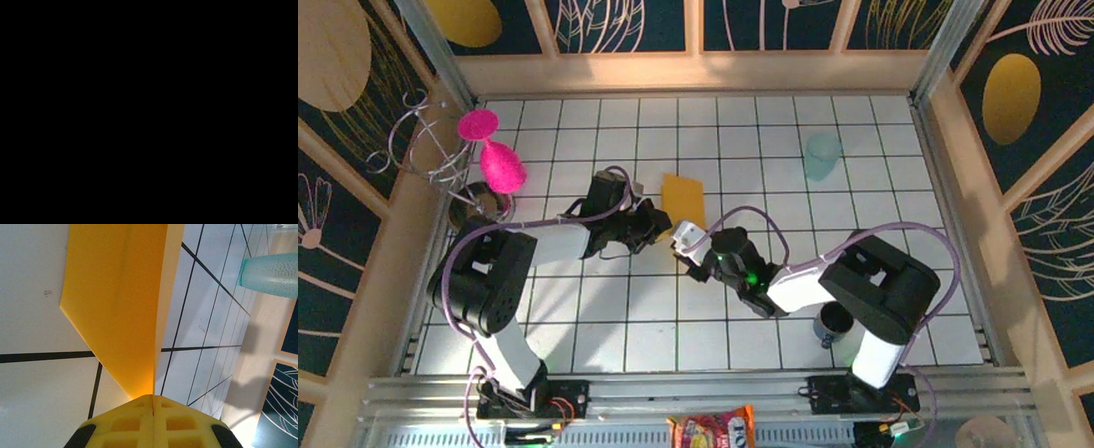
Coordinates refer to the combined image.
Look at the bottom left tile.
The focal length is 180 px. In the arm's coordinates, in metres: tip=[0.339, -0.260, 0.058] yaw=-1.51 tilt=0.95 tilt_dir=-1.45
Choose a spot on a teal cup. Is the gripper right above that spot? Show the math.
Teal cup: pixel (270, 273)
Spot straight below the gripper: (91, 373)
Gap right in the picture ≈ 0.336 m
Gap up in the picture ≈ 0.043 m
Picture right, in the arm's axes = (cos(yaw), sin(yaw)) = (cos(-1.51), sin(-1.51)) = (0.061, -0.998)
Picture up, in the arm's axes = (-sin(yaw), cos(yaw)) = (0.998, 0.061)
Move = gap right * picture right + gap up * picture up = 0.336 * (0.061, -0.998) + 0.043 * (0.998, 0.061) = (0.063, -0.333) m
Target = tip + move = (0.339, -0.260) + (0.063, -0.333) = (0.402, -0.593) m
Length of the move = sqrt(0.063^2 + (-0.333)^2) = 0.339 m
Lined up (within 0.02 m)? 0.339 >= 0.02, so no
